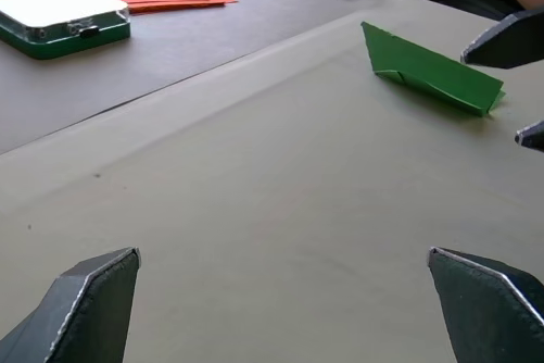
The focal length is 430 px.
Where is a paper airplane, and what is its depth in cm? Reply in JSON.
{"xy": [430, 66], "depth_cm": 35.7}
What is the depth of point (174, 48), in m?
0.39
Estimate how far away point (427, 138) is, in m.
0.33
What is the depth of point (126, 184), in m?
0.25
